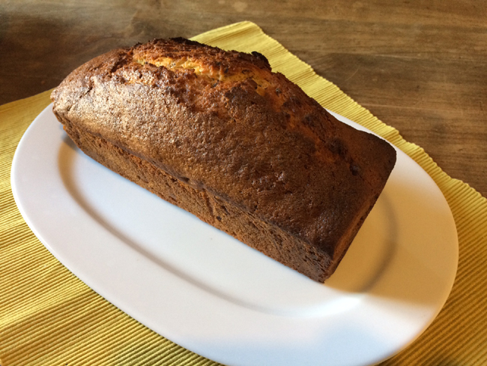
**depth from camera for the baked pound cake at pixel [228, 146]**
387 mm

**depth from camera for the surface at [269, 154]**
383 mm

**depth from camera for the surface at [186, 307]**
385 mm

